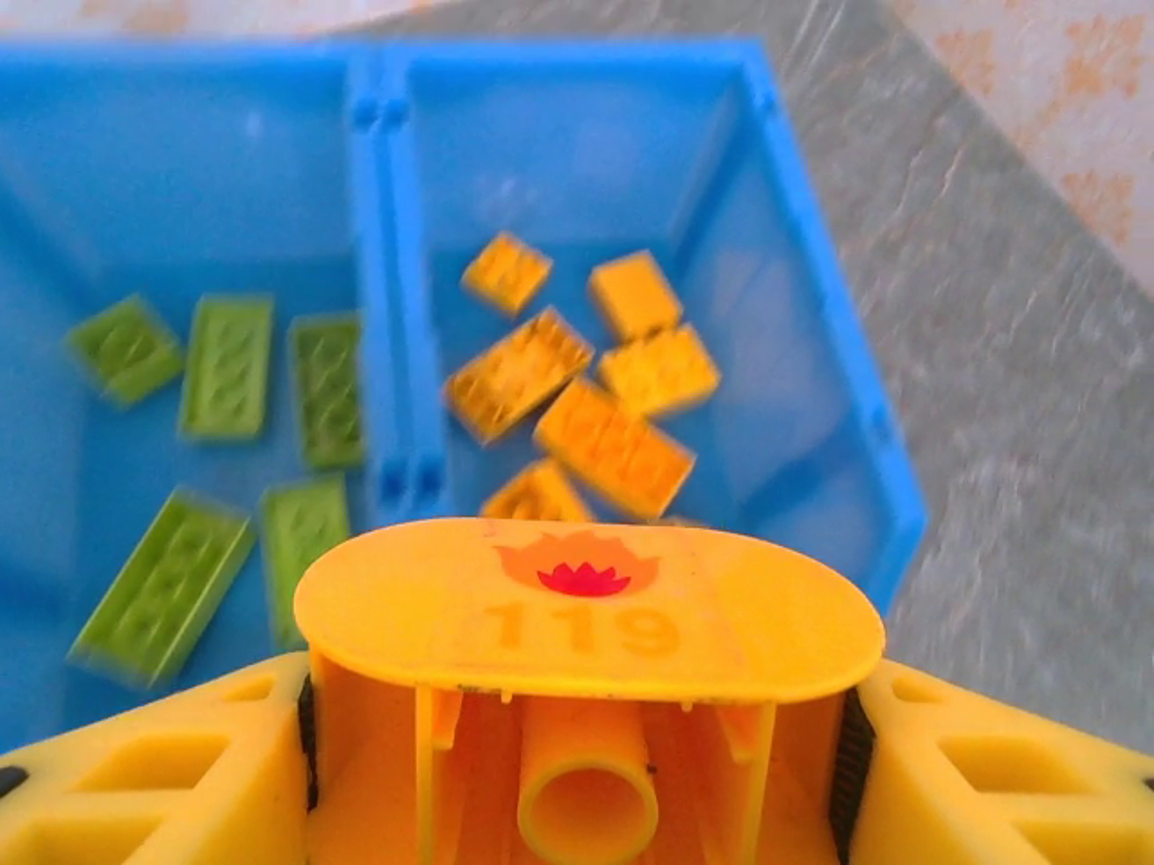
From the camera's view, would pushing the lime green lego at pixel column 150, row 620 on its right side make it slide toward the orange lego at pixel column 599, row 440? No
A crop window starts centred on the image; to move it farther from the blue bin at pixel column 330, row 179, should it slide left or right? Right
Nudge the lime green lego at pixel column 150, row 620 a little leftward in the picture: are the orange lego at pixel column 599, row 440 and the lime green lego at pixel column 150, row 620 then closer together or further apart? Further apart
